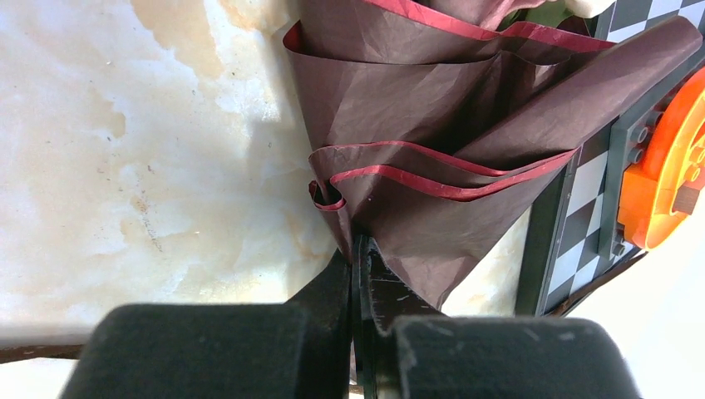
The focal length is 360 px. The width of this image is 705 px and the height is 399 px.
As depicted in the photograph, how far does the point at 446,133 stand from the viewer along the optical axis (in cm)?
12.6

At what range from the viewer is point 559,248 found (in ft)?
0.786

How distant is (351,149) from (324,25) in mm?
37

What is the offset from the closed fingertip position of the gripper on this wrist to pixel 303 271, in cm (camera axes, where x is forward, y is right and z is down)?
(0.0, -2.3, 1.1)

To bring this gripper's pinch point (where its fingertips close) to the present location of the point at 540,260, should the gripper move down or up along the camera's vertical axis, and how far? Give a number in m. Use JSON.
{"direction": "down", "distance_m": 0.022}

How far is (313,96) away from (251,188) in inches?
1.51

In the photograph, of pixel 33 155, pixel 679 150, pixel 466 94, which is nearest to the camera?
pixel 33 155

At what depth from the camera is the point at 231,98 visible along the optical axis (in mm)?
107

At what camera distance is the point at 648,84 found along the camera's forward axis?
0.337 feet

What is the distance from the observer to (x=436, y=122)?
0.397 ft

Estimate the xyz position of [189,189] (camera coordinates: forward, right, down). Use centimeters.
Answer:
(11.1, -5.2, -0.3)

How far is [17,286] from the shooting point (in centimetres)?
9.6

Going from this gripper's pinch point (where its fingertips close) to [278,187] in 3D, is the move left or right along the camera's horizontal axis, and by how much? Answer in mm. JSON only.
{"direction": "left", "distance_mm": 28}

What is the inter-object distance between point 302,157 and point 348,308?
0.206 ft

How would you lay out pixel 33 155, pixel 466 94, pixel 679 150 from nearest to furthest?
pixel 33 155, pixel 466 94, pixel 679 150

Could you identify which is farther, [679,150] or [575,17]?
[679,150]

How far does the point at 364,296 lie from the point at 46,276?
8.9 centimetres

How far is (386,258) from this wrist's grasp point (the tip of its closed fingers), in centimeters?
1.3

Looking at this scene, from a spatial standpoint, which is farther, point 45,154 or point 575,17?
point 575,17

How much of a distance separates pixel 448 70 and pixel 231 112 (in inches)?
2.64

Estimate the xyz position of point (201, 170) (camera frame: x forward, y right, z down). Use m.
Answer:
(0.110, -0.048, -0.009)

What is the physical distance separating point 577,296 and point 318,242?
26.2 centimetres

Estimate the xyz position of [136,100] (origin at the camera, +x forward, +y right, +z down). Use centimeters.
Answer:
(9.4, -5.8, -2.6)

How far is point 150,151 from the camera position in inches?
3.95

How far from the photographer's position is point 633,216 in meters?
0.239

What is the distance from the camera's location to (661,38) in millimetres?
98

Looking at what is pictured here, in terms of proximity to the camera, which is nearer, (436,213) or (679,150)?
(436,213)
